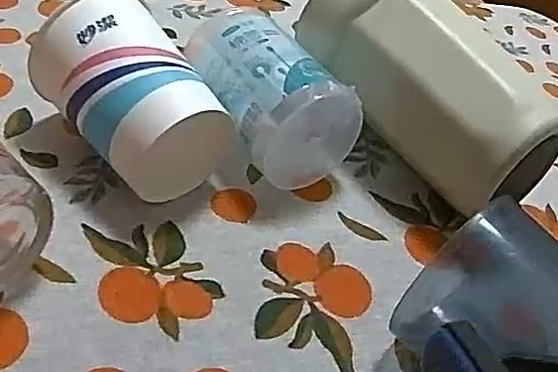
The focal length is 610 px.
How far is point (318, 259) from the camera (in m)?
0.255
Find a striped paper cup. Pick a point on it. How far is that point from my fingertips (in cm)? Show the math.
Where the fingertips would meet: at (188, 314), depth: about 13.1 cm
Striped paper cup: at (102, 59), depth: about 25.9 cm
Forward = object depth - fingertip depth = 25.9 - 13.1 = 12.8 cm
Right of the fingertips: about -3.7 cm
Down from the fingertips: about -7.7 cm
Straight-line distance = sqrt(forward^2 + right^2 + down^2) = sqrt(12.8^2 + (-3.7)^2 + (-7.7)^2) = 15.4 cm
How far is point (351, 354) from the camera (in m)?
0.218
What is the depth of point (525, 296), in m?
0.170
